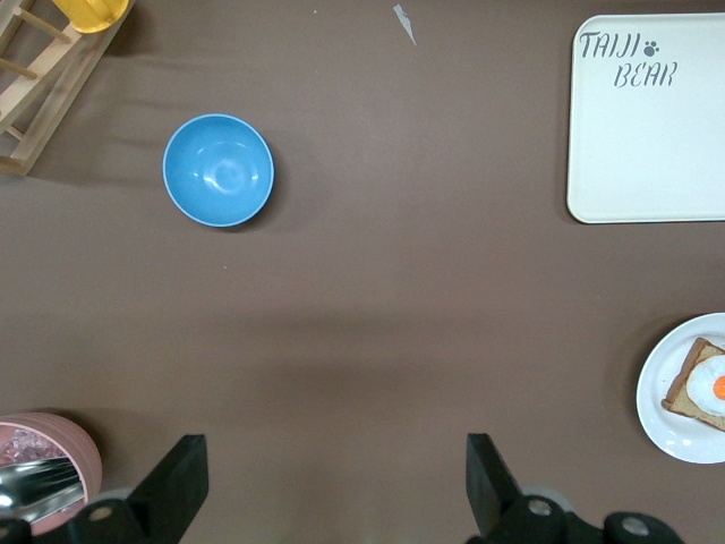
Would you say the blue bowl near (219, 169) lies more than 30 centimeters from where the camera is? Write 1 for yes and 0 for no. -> 1
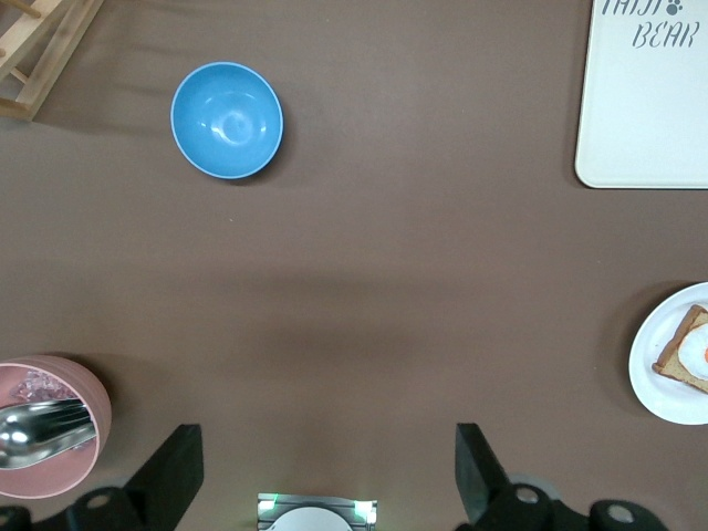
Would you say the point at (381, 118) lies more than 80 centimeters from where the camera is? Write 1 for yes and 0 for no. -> 0
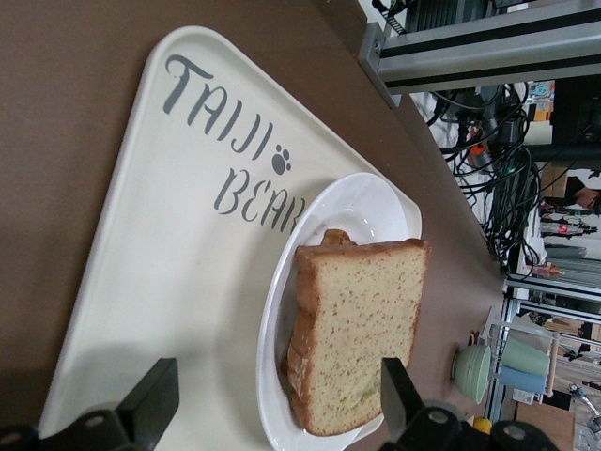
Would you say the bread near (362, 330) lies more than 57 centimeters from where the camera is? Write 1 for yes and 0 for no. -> 0
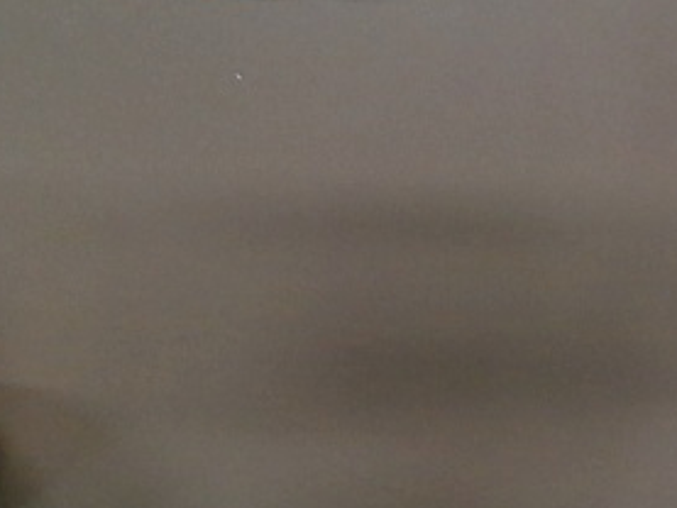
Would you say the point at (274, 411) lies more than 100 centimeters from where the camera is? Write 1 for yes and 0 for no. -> 0
